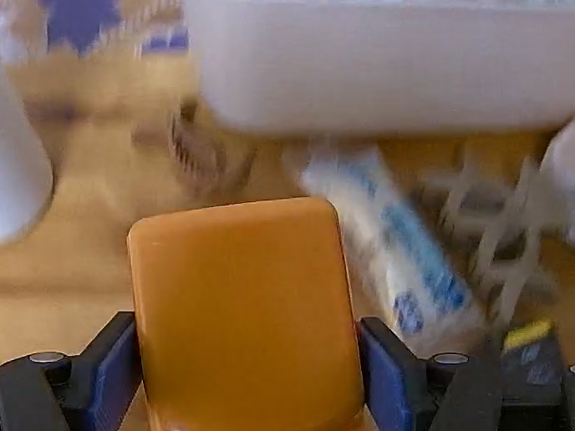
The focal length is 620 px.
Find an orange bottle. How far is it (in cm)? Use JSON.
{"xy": [245, 302], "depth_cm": 12.6}
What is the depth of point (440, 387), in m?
0.102
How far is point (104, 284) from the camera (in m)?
0.292
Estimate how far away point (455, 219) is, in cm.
28.7
